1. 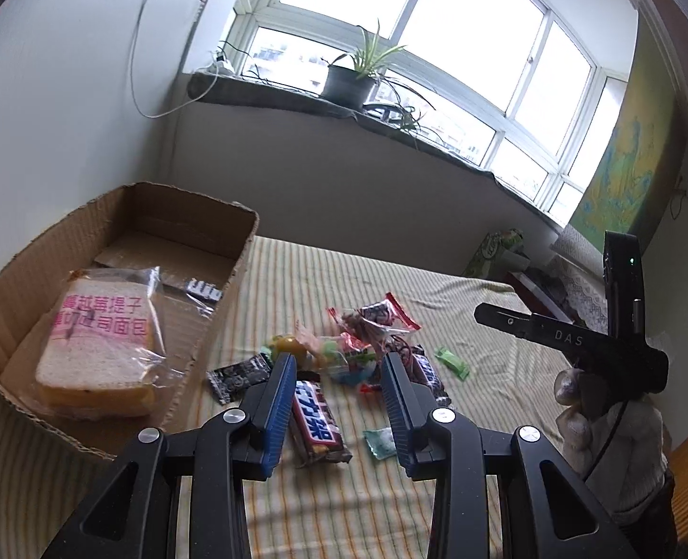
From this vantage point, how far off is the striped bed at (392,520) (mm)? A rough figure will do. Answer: 145
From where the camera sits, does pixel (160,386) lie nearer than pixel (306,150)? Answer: yep
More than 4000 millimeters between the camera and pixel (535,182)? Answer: nope
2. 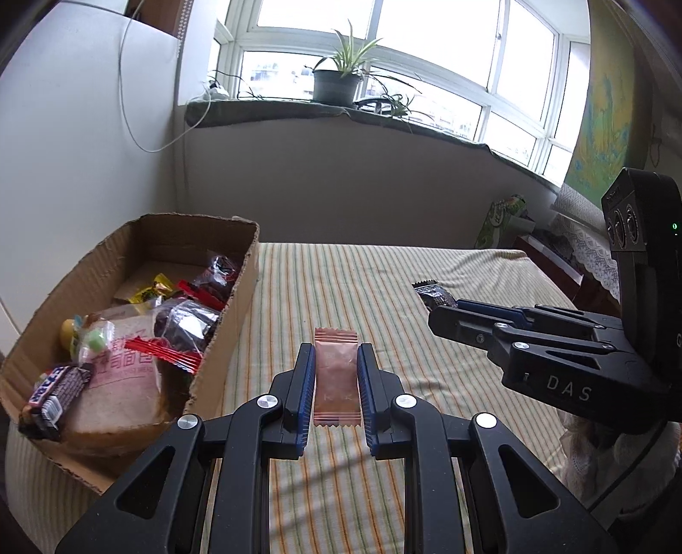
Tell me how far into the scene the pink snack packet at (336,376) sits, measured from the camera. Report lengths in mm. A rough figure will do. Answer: 116
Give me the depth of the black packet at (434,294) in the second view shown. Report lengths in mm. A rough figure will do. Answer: 178
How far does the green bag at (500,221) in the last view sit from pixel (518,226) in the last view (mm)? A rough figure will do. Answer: 82
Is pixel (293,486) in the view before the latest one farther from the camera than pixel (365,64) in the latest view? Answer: nope
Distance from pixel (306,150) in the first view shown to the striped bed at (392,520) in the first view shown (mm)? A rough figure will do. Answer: 762
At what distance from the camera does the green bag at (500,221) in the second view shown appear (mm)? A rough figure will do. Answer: 877
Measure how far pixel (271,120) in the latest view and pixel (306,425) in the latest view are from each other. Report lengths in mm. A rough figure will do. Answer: 713
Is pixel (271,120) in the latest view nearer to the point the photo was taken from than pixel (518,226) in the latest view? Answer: yep
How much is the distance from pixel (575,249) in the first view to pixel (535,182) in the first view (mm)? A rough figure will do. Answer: 986
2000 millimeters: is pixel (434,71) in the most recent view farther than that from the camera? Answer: nope
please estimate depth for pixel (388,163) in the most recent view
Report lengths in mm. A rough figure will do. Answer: 729
